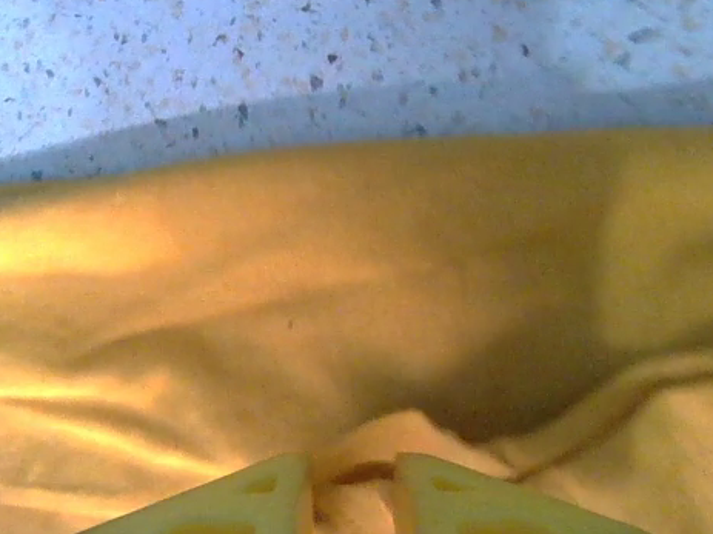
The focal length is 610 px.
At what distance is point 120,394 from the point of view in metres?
0.159

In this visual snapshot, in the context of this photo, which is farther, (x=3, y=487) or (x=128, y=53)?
(x=3, y=487)

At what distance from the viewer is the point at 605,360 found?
0.115 metres

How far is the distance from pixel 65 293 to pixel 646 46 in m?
0.153

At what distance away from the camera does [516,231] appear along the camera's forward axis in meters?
0.115

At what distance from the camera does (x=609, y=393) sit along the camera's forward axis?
0.114 meters

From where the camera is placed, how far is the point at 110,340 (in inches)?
6.42

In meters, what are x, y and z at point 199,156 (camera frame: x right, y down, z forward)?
(-0.039, -0.028, 0.149)

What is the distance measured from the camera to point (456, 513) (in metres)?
0.071

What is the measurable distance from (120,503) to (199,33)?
0.136m

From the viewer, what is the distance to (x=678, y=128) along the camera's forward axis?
4.06 inches

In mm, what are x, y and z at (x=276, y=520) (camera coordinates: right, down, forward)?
(-9, 29, 69)

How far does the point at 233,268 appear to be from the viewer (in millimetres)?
141

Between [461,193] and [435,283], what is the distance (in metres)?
0.020

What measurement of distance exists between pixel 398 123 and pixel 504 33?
27 mm

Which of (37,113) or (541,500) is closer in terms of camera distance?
(541,500)

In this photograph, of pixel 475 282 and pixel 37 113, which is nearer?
pixel 475 282

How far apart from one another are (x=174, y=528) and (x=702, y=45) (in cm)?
11.3

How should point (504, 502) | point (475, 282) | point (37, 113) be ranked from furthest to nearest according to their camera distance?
1. point (37, 113)
2. point (475, 282)
3. point (504, 502)

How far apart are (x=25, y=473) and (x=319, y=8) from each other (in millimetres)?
172

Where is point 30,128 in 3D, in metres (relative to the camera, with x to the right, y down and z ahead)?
(-0.093, -0.039, 0.168)

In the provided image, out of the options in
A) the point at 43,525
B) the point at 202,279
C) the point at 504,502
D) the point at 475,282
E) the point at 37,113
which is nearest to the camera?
the point at 504,502

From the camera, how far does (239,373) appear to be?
0.149 meters
